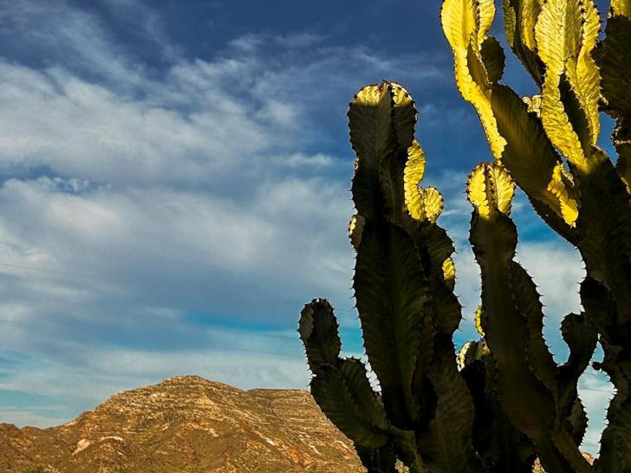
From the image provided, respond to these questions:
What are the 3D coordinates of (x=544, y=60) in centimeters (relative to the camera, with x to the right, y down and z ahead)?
(76, -58, 283)

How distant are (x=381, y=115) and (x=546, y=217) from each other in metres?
0.63

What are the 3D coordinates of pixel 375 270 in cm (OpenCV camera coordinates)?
(18, 10, 257)

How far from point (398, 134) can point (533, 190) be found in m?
0.46

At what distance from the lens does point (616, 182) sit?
2314 mm

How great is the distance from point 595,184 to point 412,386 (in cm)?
79

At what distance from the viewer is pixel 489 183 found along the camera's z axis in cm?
288

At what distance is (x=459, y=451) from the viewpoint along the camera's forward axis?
2435 mm

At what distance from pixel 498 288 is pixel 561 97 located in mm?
617

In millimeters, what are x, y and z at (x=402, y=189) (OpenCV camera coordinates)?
(268, -143, 2645)

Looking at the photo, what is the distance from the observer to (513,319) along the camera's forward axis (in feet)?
8.52

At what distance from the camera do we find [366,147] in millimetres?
2676

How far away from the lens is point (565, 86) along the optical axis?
2631 mm

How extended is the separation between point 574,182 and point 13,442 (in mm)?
83517

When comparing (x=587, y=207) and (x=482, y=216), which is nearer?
(x=587, y=207)

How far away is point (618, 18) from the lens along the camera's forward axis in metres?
2.67

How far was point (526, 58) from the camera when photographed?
309cm

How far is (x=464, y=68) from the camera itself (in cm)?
311

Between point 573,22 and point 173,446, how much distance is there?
3165 inches
